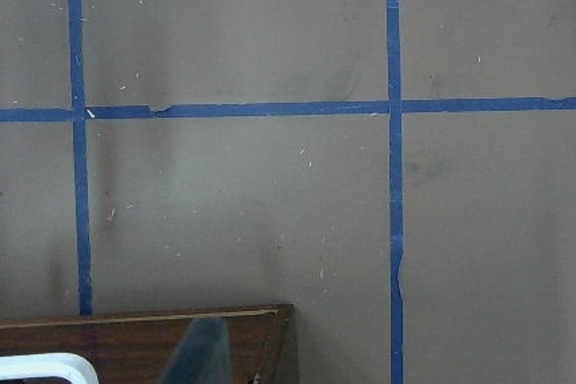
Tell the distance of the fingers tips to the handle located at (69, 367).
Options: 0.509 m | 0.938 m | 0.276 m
0.276 m

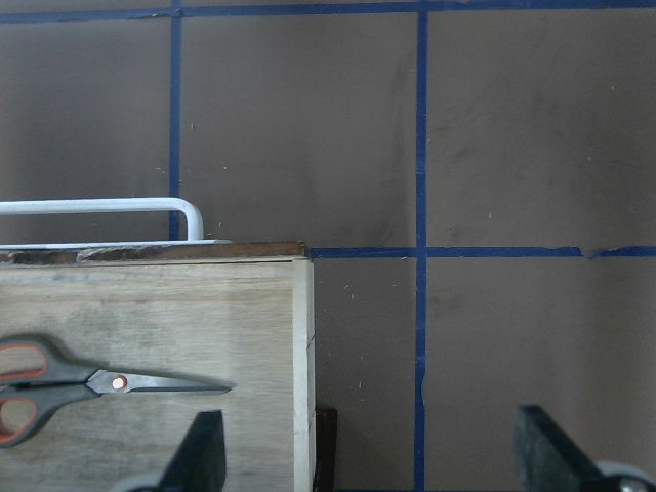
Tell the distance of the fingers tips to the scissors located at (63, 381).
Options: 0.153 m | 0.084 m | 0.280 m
0.280 m

